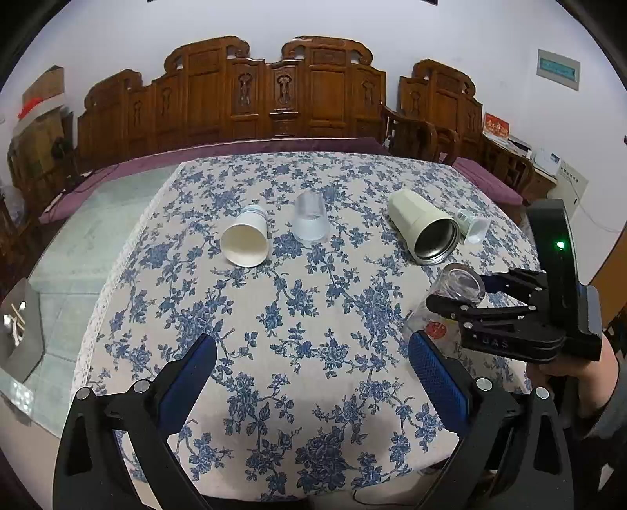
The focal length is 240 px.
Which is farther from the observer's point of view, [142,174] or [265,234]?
[142,174]

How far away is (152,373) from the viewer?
0.21 metres

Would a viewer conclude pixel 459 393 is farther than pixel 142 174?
No

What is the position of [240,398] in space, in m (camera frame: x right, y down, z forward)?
(-0.075, 0.136, 0.214)

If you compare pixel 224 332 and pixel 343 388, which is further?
pixel 224 332

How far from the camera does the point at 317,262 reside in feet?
1.19

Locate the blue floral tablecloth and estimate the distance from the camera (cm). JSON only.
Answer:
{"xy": [314, 314], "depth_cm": 29.6}

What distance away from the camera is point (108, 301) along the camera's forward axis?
0.896ft

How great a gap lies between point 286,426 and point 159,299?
0.786 ft

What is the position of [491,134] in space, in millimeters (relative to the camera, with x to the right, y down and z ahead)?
(1348, -999, 1246)

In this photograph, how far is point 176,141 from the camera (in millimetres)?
1122

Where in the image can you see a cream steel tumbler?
(423, 232)

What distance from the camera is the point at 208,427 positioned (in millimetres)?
186

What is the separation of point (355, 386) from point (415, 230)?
9.18 inches

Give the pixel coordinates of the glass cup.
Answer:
(448,282)

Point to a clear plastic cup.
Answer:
[310,224]

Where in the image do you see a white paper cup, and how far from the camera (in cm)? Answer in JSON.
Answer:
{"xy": [245, 241], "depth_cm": 32.4}

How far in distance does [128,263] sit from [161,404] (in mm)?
390

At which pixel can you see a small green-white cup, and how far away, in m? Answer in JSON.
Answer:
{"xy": [474, 230], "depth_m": 0.408}

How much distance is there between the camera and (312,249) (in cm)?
38.1

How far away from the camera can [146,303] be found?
28.3 centimetres

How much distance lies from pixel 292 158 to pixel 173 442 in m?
0.71

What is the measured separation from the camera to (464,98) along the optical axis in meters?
1.12
